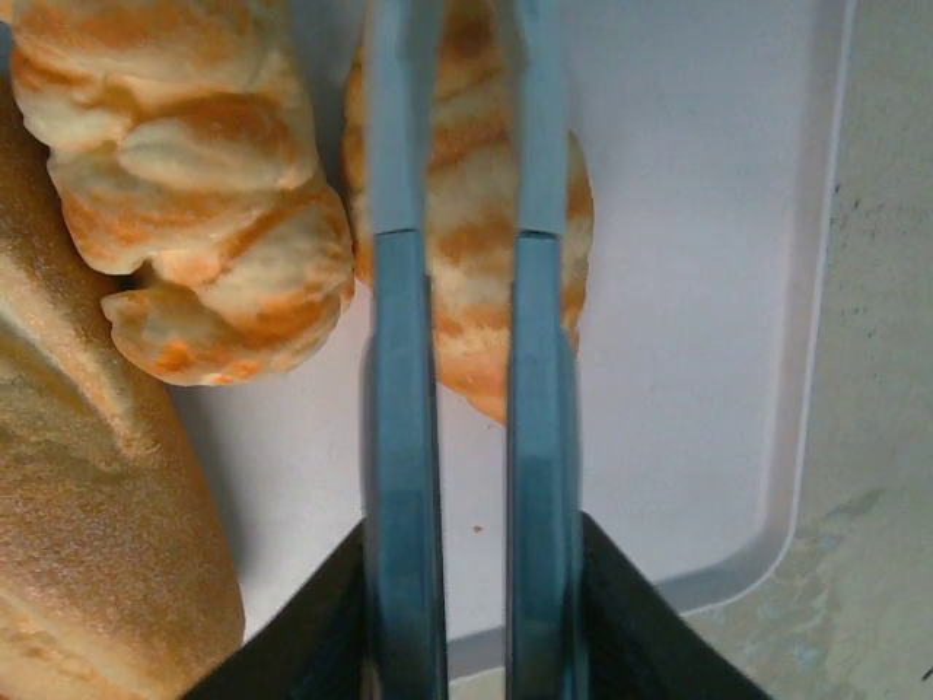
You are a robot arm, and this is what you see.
Is the loaf at (88, 540) left or right of the robot hand? Answer in a sentence.

With the gripper as reference, the loaf at (88, 540) sits to the left.

How far ahead of the fingertips, in the direction they point, is the loaf at (88, 540)? A rough figure will do. Answer in a sentence.

To be level with the loaf at (88, 540), the gripper must still advance 1 inch.

If the jaws kept going straight ahead, would they pass within 0.3 inches of the croissant at (464, 292)?

No

